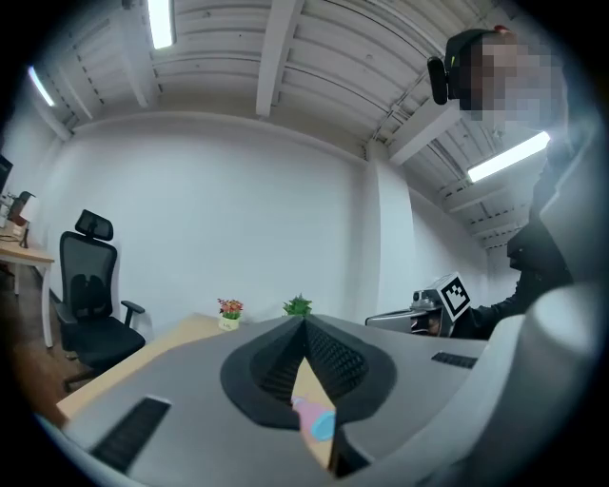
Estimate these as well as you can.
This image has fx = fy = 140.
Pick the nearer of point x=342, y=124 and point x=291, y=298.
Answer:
point x=291, y=298
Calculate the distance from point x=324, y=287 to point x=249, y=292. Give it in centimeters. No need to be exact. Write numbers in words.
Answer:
eighty-five centimetres
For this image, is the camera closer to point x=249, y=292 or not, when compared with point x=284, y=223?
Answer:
yes
